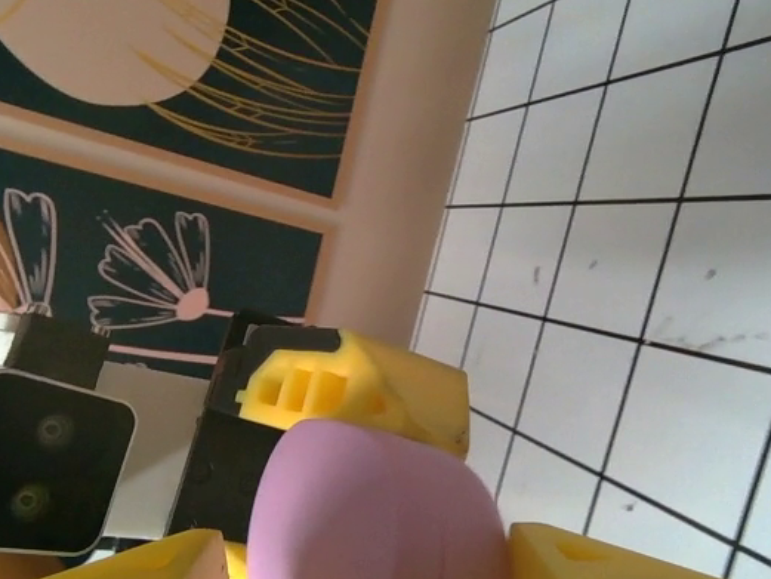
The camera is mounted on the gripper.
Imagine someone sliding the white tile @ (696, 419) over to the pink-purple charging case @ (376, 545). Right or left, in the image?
left
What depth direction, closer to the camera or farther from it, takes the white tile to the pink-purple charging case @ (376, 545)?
closer
